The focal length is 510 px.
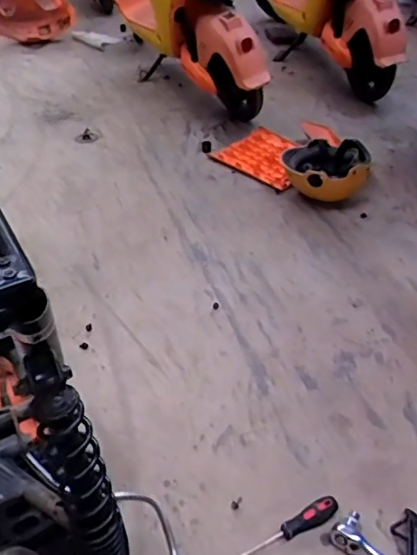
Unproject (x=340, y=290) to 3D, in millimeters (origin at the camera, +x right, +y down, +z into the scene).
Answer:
(346, 34, 1333)

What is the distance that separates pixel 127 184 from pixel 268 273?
62.2cm

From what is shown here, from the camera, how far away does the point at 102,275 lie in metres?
1.32

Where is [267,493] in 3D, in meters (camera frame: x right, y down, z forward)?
(0.105, 0.386, 0.912)

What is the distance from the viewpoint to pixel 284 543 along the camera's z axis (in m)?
0.85

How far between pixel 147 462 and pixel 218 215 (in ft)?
2.73

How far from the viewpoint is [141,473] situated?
36.49 inches

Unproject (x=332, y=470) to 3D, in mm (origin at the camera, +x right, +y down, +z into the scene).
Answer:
(227, 355, 944)

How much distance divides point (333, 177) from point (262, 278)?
41.8 cm

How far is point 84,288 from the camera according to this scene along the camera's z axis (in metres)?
1.28

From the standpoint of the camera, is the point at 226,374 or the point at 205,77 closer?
the point at 226,374

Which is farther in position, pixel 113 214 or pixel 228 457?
pixel 113 214

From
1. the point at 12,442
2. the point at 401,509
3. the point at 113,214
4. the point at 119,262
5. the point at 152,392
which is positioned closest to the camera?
the point at 12,442

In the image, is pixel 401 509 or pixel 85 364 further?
pixel 85 364

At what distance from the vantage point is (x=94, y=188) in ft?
5.39

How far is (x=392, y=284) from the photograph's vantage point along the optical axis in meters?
1.39

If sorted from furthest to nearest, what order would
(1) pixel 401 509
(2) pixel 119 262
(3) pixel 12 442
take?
(2) pixel 119 262
(1) pixel 401 509
(3) pixel 12 442

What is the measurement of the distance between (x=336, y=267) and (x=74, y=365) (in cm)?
74.8

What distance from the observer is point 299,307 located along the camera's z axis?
1271mm

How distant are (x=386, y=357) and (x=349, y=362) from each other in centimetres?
8.6

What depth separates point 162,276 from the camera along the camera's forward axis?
4.363ft

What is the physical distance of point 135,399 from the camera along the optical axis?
1047 mm

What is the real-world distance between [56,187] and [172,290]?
618 mm
